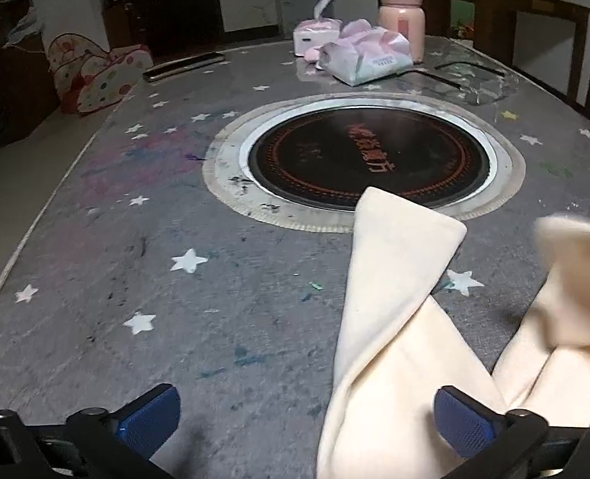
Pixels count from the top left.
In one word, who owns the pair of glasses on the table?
Unknown
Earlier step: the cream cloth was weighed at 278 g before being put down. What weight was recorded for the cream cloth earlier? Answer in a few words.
It was 278 g
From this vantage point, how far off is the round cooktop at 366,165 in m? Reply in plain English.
Estimated at 0.366 m.
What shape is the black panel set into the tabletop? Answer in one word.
Round
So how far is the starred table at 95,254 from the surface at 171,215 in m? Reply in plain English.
I'd say 0.070 m.
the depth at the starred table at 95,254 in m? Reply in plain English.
Somewhere near 0.299 m.
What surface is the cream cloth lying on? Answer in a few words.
A grey table with white stars
